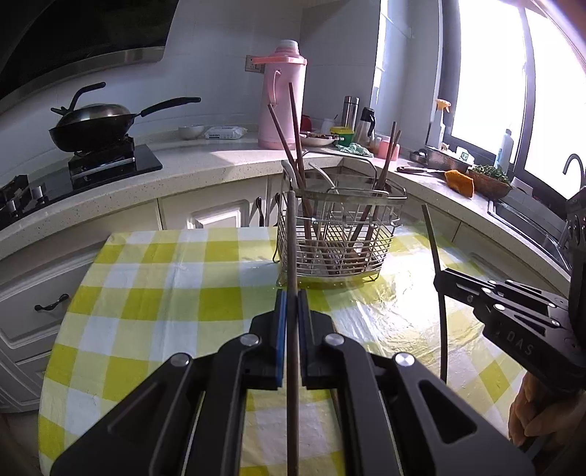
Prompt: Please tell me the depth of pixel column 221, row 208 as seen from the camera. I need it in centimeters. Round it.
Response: Its depth is about 55 cm.

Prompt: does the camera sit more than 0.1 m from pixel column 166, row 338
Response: Yes.

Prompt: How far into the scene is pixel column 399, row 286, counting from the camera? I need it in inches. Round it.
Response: I'd estimate 13 in.

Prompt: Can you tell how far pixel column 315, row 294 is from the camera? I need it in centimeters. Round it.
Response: 31 cm, roughly.

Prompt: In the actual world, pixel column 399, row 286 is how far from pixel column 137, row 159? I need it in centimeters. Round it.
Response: Best guess: 71 cm.

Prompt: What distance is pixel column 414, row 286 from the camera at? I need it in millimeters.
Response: It's 338 mm away.

